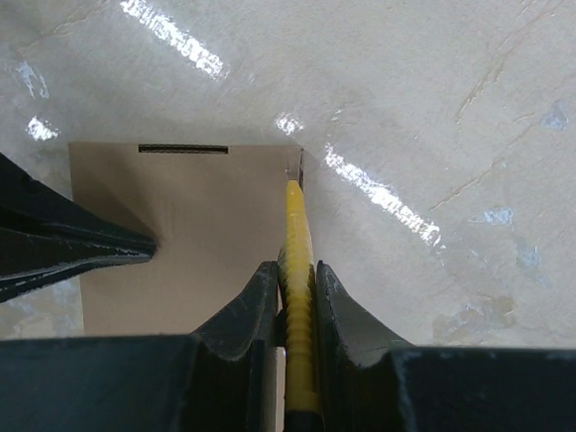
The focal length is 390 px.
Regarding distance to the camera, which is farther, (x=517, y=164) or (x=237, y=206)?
(x=517, y=164)

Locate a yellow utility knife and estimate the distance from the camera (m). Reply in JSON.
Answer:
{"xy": [294, 248], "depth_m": 0.141}

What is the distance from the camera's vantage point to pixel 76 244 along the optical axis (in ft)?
0.574

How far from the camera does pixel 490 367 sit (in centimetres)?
3.2

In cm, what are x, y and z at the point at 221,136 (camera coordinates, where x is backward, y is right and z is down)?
(-24.9, -4.2, -5.0)

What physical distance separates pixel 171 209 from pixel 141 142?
58 mm

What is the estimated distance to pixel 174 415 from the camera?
3.4 centimetres

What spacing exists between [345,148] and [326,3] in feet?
0.284

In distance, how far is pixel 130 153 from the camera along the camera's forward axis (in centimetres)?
22.0

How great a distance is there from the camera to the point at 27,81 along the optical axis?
0.248 metres

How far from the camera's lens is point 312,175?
0.251 meters

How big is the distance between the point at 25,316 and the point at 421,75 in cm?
31.2

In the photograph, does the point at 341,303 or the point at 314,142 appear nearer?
the point at 341,303

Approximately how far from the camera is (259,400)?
65mm

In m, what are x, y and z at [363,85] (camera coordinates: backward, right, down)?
(-0.241, 0.047, -0.081)

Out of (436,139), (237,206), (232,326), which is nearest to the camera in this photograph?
(232,326)

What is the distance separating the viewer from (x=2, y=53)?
0.246 m
